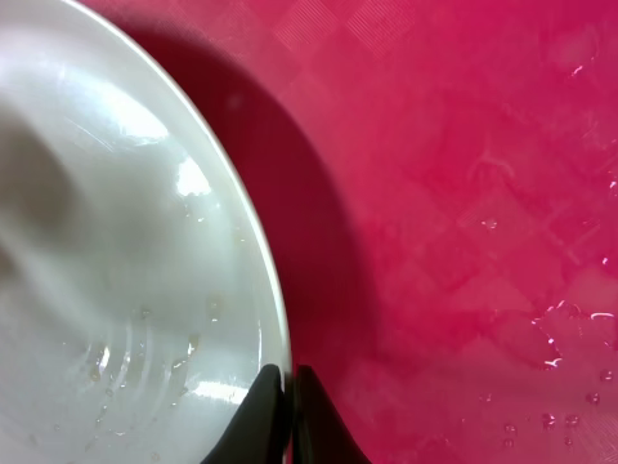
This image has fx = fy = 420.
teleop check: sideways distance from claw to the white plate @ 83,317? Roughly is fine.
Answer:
6 cm left
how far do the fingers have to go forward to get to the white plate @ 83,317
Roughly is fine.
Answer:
3 cm
